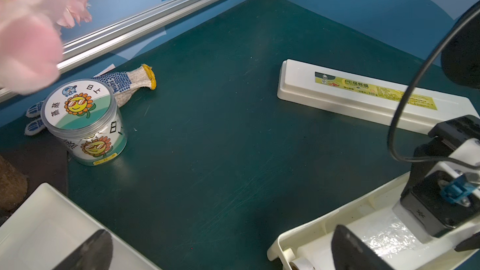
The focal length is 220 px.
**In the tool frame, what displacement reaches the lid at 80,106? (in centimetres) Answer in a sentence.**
In the tool frame, the offset from the fingertips to the lid at 80,106 is 16.9 cm left, 3.5 cm down and 17.5 cm forward.

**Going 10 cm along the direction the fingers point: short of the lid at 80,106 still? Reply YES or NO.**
YES.

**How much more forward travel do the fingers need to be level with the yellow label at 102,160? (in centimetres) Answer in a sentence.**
For the fingertips to be even with the yellow label at 102,160, the arm must advance 18.0 cm.

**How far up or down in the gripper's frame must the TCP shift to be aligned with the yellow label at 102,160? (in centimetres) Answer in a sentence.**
The up/down move of the end effector in its own frame that lines it up with the yellow label at 102,160 is 11.8 cm down.

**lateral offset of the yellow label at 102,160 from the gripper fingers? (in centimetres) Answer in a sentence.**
The off-center distance of the yellow label at 102,160 from the gripper centerline is 16.5 cm left.

